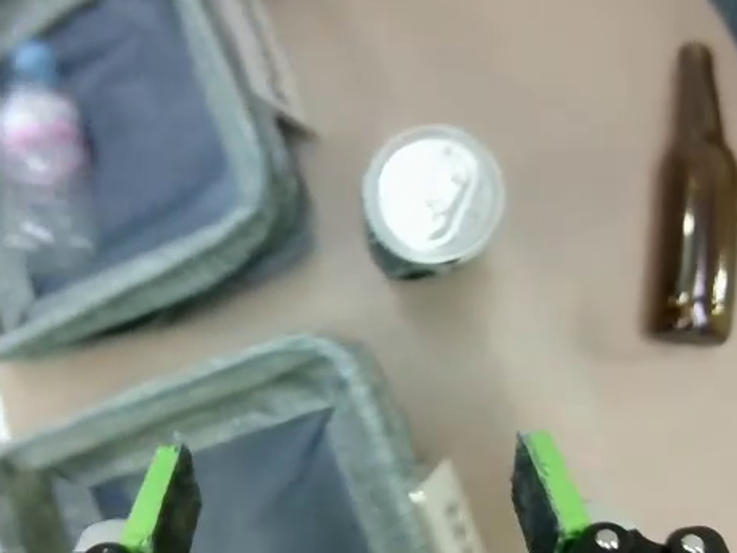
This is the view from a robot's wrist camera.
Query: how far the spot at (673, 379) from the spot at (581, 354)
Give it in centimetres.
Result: approximately 6.6 centimetres
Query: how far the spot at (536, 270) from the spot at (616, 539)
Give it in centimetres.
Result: approximately 26.5 centimetres
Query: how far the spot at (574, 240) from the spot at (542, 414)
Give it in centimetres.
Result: approximately 10.8 centimetres
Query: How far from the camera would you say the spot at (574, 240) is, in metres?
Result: approximately 0.345 metres
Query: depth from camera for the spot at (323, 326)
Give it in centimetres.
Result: approximately 34.5 centimetres
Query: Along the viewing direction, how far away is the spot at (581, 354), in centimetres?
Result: approximately 33.4 centimetres
